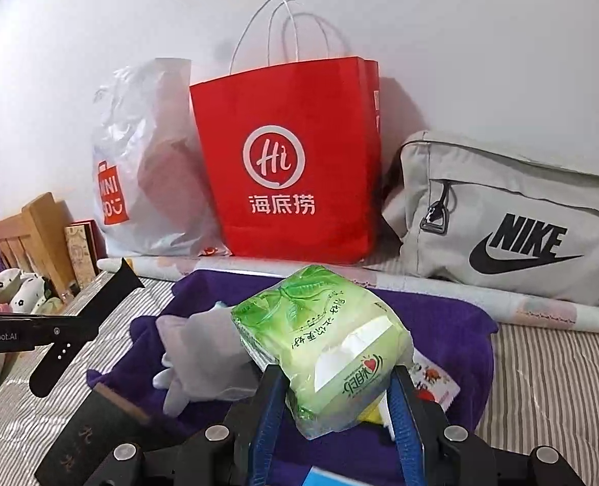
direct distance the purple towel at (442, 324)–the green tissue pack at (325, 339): 21 cm.
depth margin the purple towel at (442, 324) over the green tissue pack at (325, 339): 16 cm.
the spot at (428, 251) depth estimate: 34 cm.
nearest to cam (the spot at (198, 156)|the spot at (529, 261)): The spot at (529, 261).
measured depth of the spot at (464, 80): 36 cm.
